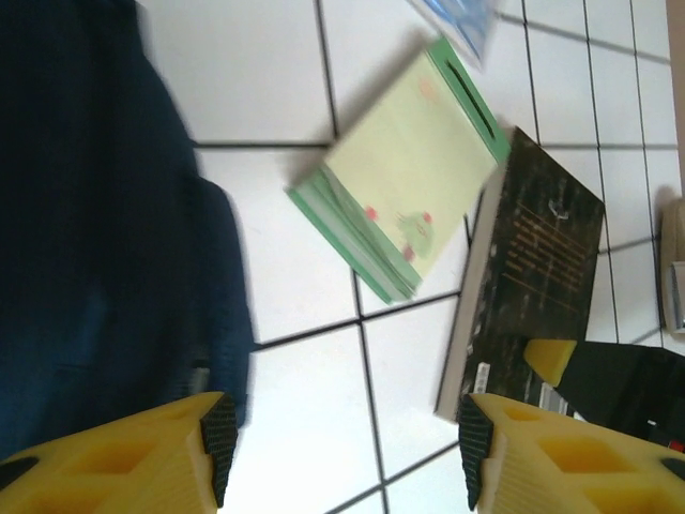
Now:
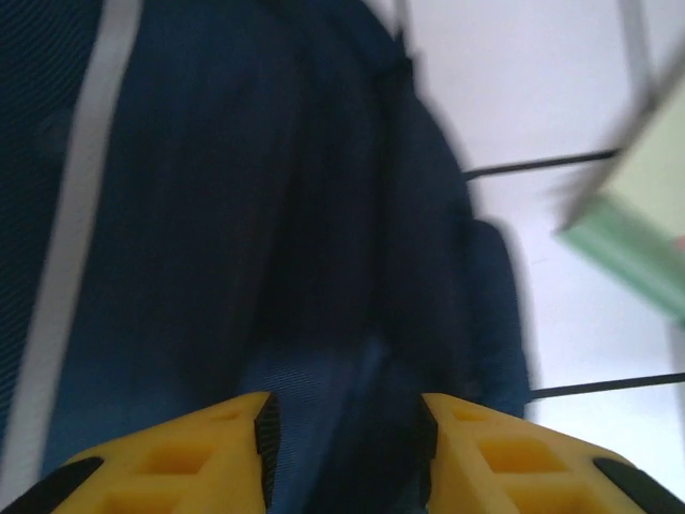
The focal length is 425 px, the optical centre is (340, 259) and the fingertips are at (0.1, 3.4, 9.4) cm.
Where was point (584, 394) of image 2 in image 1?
[290, 345]
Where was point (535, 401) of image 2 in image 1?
[253, 352]
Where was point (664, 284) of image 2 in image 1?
[353, 244]
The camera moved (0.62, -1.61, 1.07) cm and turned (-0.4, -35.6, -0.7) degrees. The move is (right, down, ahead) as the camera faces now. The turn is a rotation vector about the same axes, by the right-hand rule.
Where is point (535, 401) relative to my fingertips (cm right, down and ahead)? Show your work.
Same point in image 1: (253, 352)
Lens distortion: small
With the camera's turn undone = (253, 352) rotated by (0.4, 35.6, 0.7) degrees = (528, 356)
Parallax in y = 356 − 401 = -45 px
Pixels from centre = 356 − 259 = 97 px
Depth = (focal length × move down − pixels from centre × move ahead) / parallax = (425 × (-1.61) − 97 × 1.07) / (-45) = (-684.25 − 103.79) / (-45) = -788.04 / (-45) = 17.5 cm
Right of the camera = (x − centre x) × depth / focal length = (535 − 340) × 17.5 / 425 = 8.0 cm
Down from the camera = (y − centre y) × depth / focal length = (401 − 259) × 17.5 / 425 = 5.8 cm
Offset = (right, down, depth) − fingertips = (8.0, 5.8, 17.5) − (0.1, 3.4, 9.4) = (7.9, 2.4, 8.1) cm
Between the fingers? no
